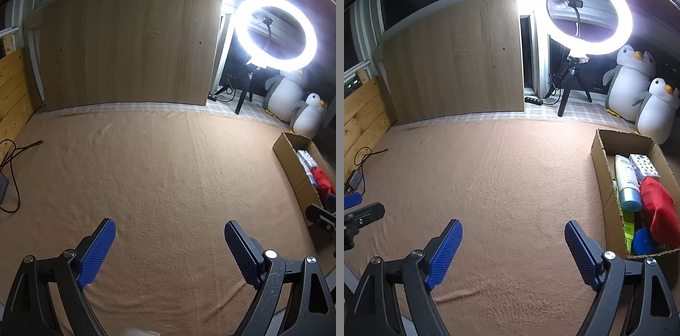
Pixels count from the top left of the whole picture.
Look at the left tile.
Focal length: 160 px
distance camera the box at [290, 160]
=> 31.9 centimetres
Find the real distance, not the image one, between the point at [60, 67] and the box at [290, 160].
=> 70.9 centimetres
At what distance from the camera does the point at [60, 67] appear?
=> 33.5 centimetres
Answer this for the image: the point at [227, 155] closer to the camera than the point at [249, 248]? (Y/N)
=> N
